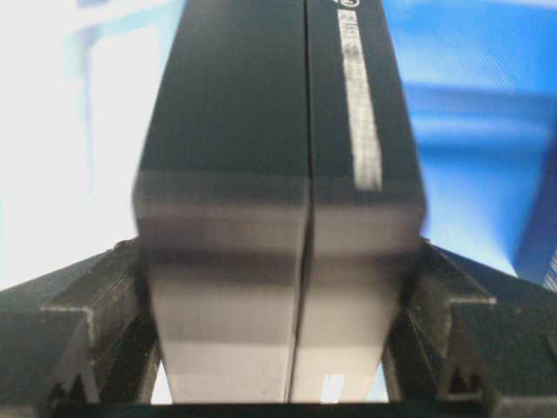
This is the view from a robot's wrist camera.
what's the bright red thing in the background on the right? it's blue, not red
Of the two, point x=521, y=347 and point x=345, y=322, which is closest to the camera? point x=521, y=347
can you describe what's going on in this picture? a dark, boxy object with a seam down its middle fills the center of a blurry close-up, with dark gripper parts at the bottom corners. its upper part is dark green-black and its lower part looks greyish brown. behind it there's a bright white area on the left and something blue on the right.
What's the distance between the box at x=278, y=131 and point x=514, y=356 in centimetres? approx. 5.9 cm
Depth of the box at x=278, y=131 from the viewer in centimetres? approx. 11.1 cm
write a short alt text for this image blurry close-up of a dark boxy object between gripper fingers, with white and blue behind it.
